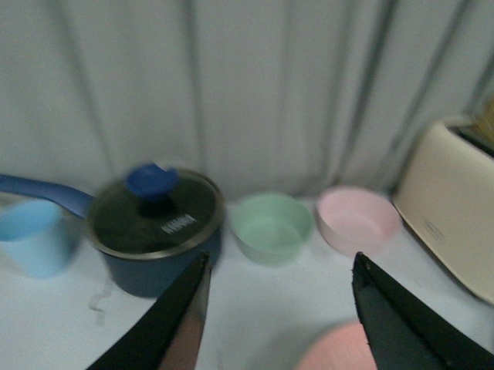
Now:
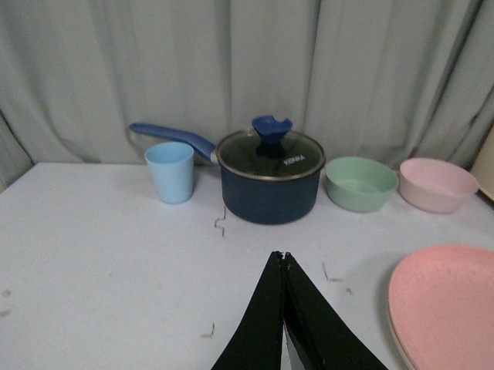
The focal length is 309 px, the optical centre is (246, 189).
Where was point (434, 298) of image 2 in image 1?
out of view
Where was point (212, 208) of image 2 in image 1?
[93, 279]
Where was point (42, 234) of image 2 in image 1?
out of view
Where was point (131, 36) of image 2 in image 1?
out of view
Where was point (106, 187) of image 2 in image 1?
out of view
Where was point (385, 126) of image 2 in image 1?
[300, 156]
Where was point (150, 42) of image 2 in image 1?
out of view
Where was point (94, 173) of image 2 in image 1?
out of view
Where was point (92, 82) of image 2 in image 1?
out of view
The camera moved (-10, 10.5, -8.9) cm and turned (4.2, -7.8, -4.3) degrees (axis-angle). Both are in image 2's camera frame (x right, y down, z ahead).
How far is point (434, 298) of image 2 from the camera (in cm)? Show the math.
Same point in image 1: out of view, so can't triangulate
Estimated depth ≈ 35.2 cm
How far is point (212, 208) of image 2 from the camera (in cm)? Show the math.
Same point in image 1: (93, 279)
Lens distortion: small
Corrected for the turn = (93, 279) rotated by (-4.2, 7.8, 4.3) degrees = (133, 288)
Shift in y = 288 − 208 = 80 px
Pixels from centre = 288 − 189 = 99 px
Depth = (focal length × move down − pixels from centre × move ahead) ÷ shift = (309 × 10.5 − 99 × (-8.9)) ÷ 80 = (3244.5 − (-881.1)) ÷ 80 = 4125.6 ÷ 80 = 51.6 cm
